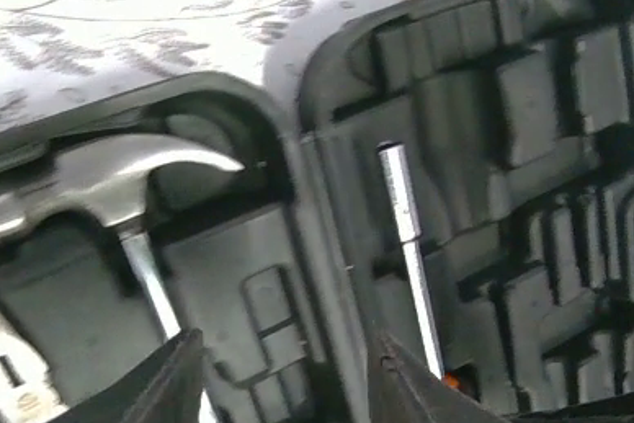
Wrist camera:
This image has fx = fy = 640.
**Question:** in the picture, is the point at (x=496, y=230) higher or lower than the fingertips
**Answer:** The point at (x=496, y=230) is higher in the picture.

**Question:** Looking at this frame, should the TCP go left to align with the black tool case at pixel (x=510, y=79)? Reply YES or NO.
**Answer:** NO

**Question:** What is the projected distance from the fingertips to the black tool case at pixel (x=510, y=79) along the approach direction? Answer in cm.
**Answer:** About 11 cm, forward only.

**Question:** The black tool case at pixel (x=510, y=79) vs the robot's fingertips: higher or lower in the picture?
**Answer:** The black tool case at pixel (x=510, y=79) is higher in the picture.

